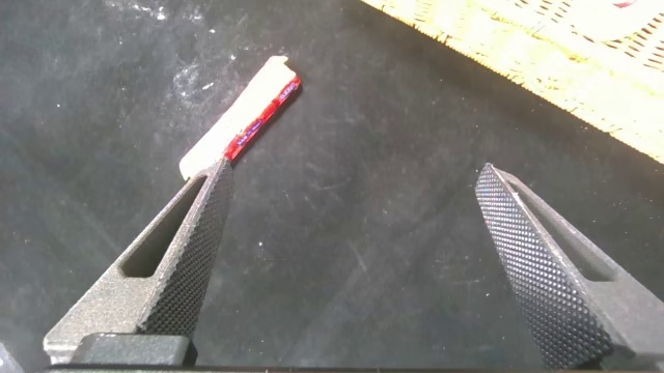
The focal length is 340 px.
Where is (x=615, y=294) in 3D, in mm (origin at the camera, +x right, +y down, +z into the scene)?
(67, 24, 78)

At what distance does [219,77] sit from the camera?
0.318 metres

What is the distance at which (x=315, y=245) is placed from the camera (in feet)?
0.899

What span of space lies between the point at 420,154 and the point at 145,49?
0.963 ft

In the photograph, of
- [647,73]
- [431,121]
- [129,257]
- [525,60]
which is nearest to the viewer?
[129,257]

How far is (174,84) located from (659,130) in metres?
0.382

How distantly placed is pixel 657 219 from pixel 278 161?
0.279m

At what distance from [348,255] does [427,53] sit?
0.179 m

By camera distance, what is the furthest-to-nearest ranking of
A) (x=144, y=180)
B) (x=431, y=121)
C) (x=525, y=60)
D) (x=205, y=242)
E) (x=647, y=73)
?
(x=144, y=180), (x=431, y=121), (x=525, y=60), (x=647, y=73), (x=205, y=242)

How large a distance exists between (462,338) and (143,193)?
299mm

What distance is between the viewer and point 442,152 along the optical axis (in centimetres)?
26.4

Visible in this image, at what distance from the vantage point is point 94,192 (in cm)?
32.6

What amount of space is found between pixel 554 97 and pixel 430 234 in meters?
0.136

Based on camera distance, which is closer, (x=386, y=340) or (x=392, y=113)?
(x=386, y=340)

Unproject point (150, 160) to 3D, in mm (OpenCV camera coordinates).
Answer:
(-170, -29, 320)

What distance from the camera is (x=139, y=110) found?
13.02 inches

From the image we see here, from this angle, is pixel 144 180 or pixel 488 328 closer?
pixel 488 328

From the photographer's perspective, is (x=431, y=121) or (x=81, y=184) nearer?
(x=431, y=121)

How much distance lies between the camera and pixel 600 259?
0.087 meters

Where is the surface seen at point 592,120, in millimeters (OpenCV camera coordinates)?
(190, -50, 241)

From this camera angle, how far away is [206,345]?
280mm

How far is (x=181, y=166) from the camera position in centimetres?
30.0

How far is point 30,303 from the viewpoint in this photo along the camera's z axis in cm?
32.2
